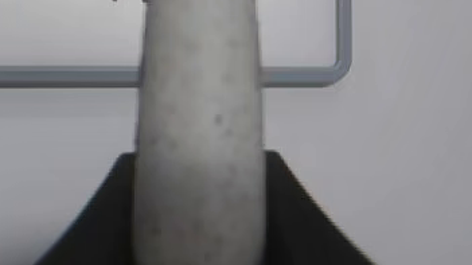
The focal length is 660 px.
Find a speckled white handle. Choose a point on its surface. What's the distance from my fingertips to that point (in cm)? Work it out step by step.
Where the fingertips would meet: at (200, 206), depth ≈ 12.1 cm
Speckled white handle: at (199, 170), depth ≈ 8.7 cm
Forward = object depth - fingertip depth = 8.7 - 12.1 = -3.4 cm
Right of the fingertips ≈ 0.0 cm
Down from the fingertips ≈ -1.2 cm
Straight-line distance = sqrt(forward^2 + right^2 + down^2) = sqrt((-3.4)^2 + 0.0^2 + (-1.2)^2) = 3.6 cm
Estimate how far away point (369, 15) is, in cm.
33.4
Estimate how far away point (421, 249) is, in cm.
33.8
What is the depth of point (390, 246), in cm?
33.5
